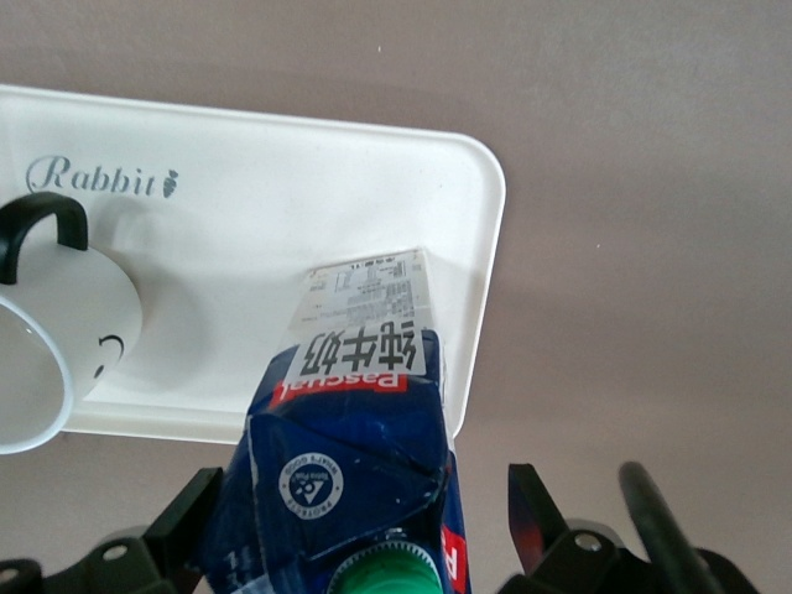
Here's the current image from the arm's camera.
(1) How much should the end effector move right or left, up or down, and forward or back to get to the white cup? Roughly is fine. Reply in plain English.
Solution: The gripper-frame move from the fingertips to the white cup is 15 cm to the left, 4 cm up and 8 cm forward.
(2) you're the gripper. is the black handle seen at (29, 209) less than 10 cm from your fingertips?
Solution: no
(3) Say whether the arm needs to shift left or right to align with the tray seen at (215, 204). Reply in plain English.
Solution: In this image, the tray sits on the gripper's left.
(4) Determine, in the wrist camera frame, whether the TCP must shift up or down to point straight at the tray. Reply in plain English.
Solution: To point straight at the tray, the robot's hand shifts in its camera picture up.
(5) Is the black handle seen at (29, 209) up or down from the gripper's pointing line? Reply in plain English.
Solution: In gripper coordinates, pointing straight at the black handle seen at (29, 209) requires the gripper to move up.
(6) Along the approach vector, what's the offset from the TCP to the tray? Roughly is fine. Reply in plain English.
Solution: Counting only the direction the gripper points, the tray is ahead of the jaw tips by 13 cm.
